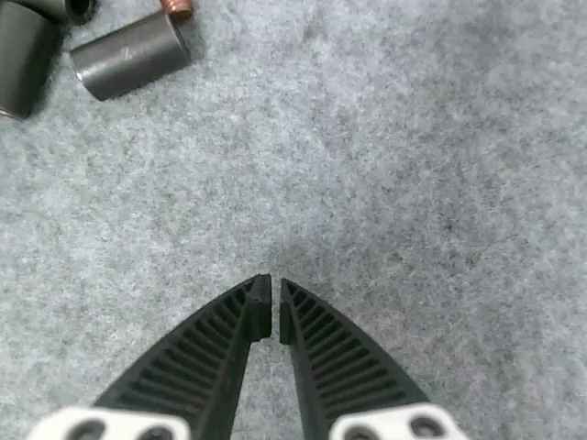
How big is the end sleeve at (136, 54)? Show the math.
Real size ≈ 3.5 cm
Edge pixels: (80, 80), (180, 35)
Size in pixels = √((180 - 80)² + (80 - 35)²) = 110 px
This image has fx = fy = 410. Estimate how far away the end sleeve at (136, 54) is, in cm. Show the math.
Distance = focal length · real size / size in pixels = 410 · 3.5 / 110 = 13.0 cm
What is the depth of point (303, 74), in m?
0.143
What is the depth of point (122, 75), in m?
0.134
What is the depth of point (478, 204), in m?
0.138
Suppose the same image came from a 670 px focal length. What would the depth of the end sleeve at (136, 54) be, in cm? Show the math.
Distance = focal length · real size / size in pixels = 670 · 3.5 / 110 = 21.3 cm
